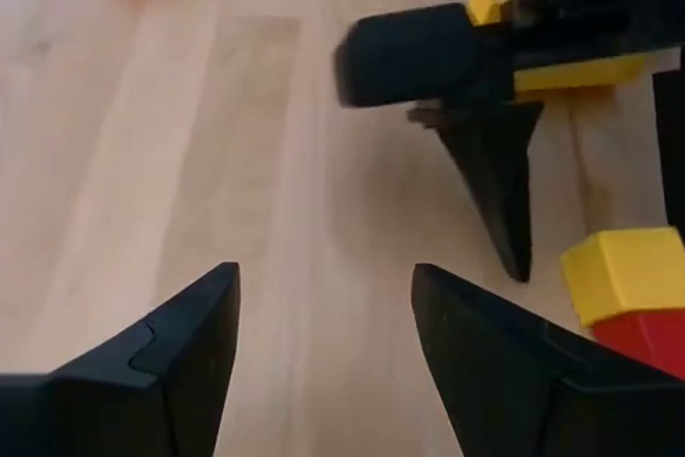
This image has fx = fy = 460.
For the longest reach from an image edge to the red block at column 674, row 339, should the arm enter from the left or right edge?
left
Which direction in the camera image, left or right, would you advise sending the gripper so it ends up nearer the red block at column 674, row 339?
right
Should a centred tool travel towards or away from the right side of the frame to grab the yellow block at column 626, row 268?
towards
